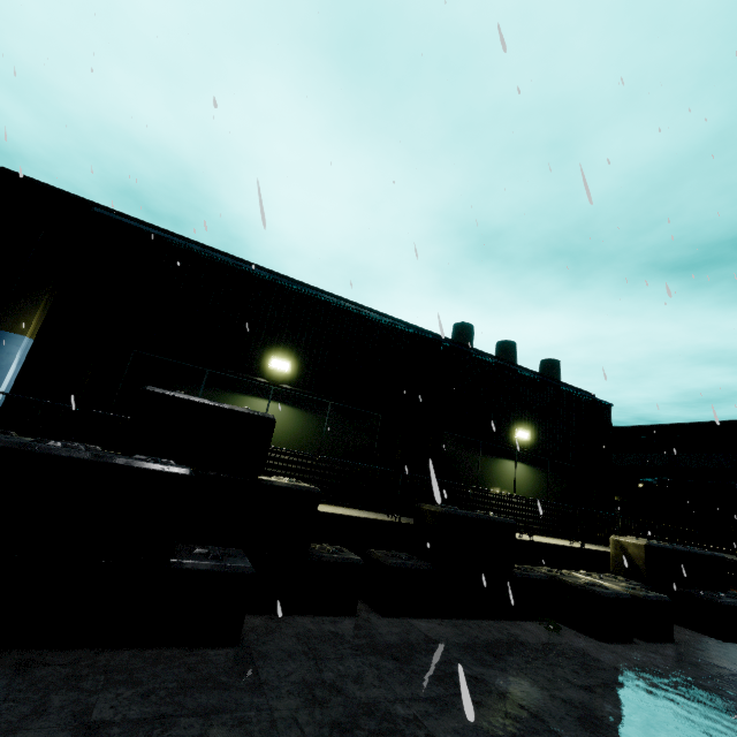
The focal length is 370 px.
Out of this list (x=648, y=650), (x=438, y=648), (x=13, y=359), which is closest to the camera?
(x=438, y=648)

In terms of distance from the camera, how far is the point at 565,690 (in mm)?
4641

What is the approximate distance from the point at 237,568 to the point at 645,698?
5.54 metres

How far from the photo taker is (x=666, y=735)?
400 cm

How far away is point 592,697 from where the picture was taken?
4.58 metres

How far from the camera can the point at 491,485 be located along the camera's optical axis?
36.8ft

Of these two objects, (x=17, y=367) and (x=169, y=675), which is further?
(x=17, y=367)

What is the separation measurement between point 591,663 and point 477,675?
2.42m

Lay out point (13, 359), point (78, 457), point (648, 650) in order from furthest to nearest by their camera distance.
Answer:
point (13, 359)
point (648, 650)
point (78, 457)

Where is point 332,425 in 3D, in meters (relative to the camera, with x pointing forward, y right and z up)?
(9.36, -0.92, -1.45)

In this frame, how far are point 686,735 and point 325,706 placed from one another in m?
4.08

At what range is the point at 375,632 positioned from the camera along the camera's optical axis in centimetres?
539

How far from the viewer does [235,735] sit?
2.88 m

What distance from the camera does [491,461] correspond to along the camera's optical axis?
11.4 m

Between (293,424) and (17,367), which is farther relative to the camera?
(17,367)

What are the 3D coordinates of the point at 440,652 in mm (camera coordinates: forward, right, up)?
(5109, 998, -3936)

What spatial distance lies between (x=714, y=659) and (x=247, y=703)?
8882 mm

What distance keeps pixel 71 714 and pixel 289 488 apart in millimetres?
3290

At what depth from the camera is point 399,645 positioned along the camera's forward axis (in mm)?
5094

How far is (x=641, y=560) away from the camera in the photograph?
31.1ft

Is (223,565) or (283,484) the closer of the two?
(223,565)

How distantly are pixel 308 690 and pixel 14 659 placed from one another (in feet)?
8.80

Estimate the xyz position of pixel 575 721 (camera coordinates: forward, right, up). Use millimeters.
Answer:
(3957, 2220, -3790)
